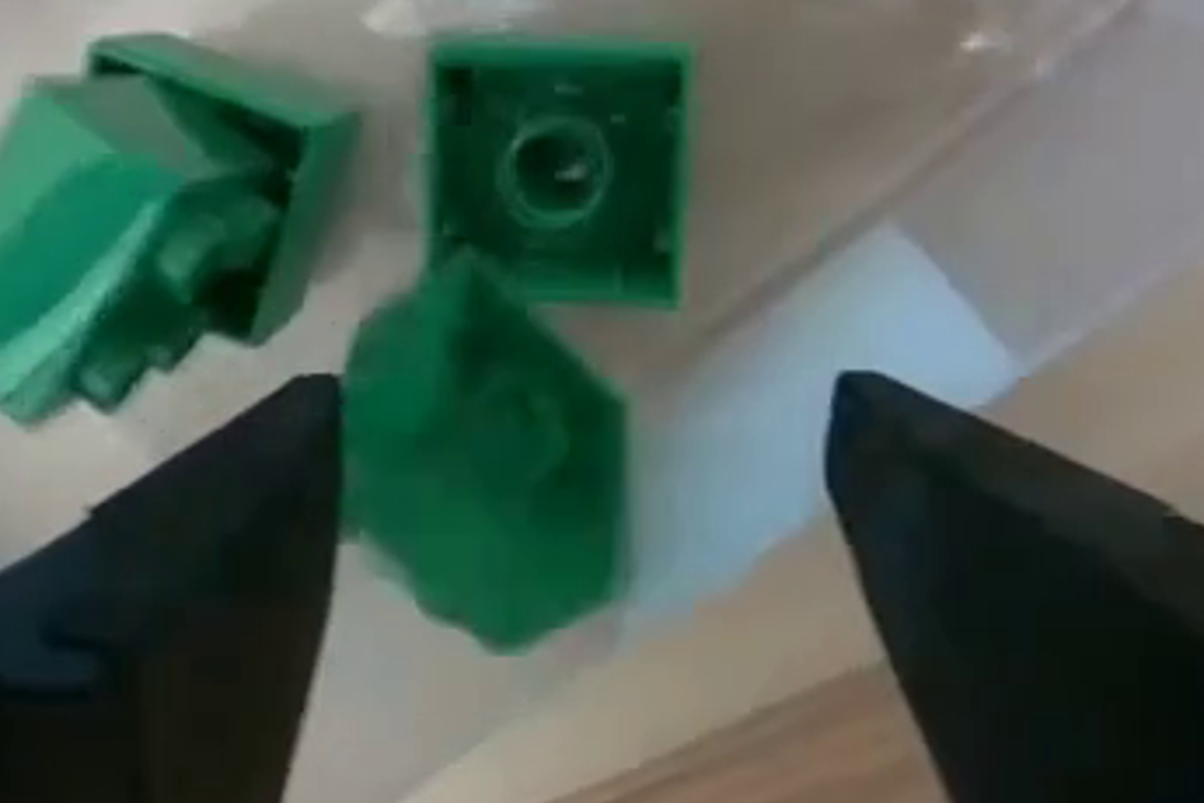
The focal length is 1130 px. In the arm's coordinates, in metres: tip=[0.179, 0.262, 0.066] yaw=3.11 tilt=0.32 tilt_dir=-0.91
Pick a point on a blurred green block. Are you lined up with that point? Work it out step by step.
Blurred green block: at (479, 462)
Going straight down, the gripper lands at: (635, 321)
Offset right in the image: about -0.013 m
Offset up in the image: about -0.007 m
Image right, in the arm's axes = (cos(yaw), sin(yaw)) = (cos(3.11), sin(3.11)) = (-1.000, 0.032)
Image up, in the arm's axes = (-sin(yaw), cos(yaw)) = (-0.032, -1.000)
Move = offset right * image right + offset up * image up = -0.013 * (-1.000, 0.032) + (-0.007) * (-0.032, -1.000) = (0.013, 0.007) m
Goal = tip + move = (0.179, 0.262) + (0.013, 0.007) = (0.192, 0.269) m
Distance to move = sqrt(0.013^2 + 0.007^2) = 0.015 m
Lined up (within 0.02 m)? 0.015 < 0.02, so yes
